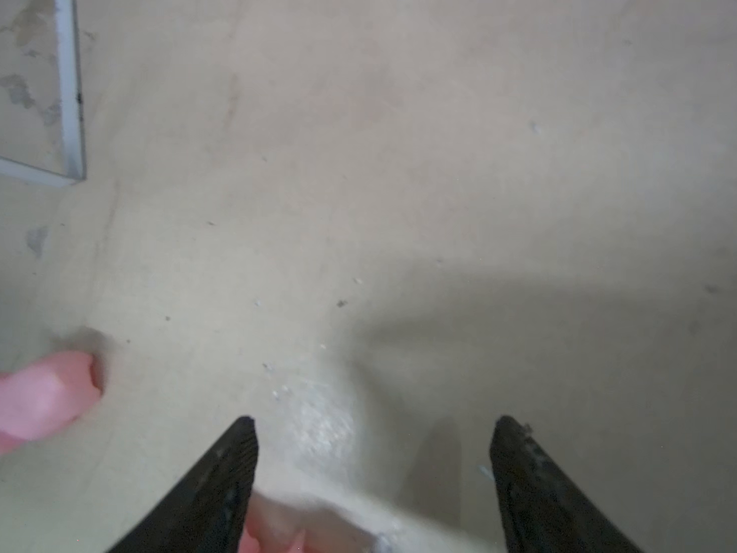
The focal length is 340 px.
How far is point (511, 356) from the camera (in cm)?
11.7
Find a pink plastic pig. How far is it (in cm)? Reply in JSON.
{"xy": [38, 397], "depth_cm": 14.2}
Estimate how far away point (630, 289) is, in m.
0.11
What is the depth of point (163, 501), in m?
0.07
